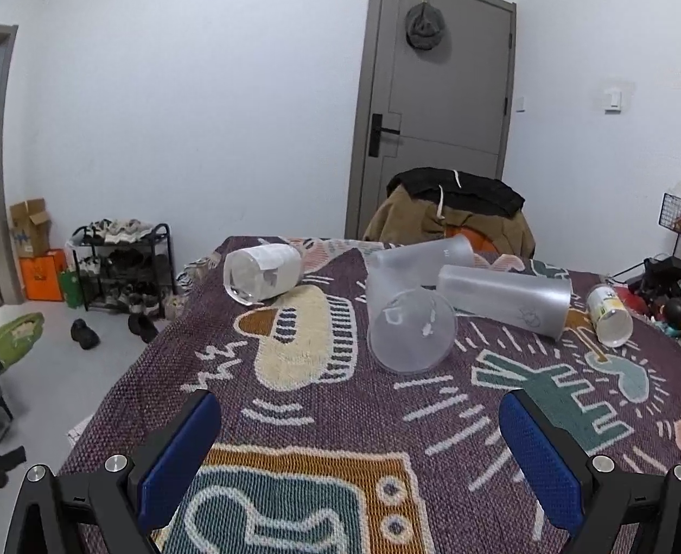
the shoe rack located at [121, 264] or pixel [463, 466] in front: Pixel [463, 466].
the patterned blanket located at [333, 438] or pixel [479, 409] in front: The patterned blanket located at [333, 438].
the door located at [436, 96] or the frosted cup located at [412, 331] in front: The frosted cup.
pixel [364, 115] or the white label located at [268, 258] in front: The white label located at [268, 258].
pixel [606, 266] or pixel [72, 284] in front: Pixel [606, 266].
pixel [218, 38] or pixel [329, 240] in front: Pixel [329, 240].
spatial distance the frosted cup located at [412, 331] to the white label located at [268, 258]: 0.202 m.
the shoe rack located at [121, 264] to the patterned blanket located at [333, 438] straight line: 1.876 m.
